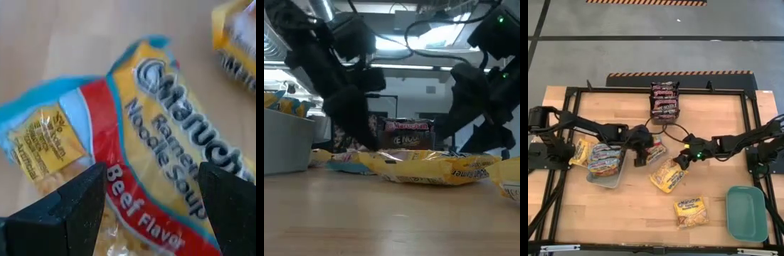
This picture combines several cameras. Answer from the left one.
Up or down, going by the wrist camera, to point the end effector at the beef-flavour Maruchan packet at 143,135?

Up.

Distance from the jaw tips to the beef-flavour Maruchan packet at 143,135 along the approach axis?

6 millimetres.

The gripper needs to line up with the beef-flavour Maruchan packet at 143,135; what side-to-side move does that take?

Left: 4 millimetres.

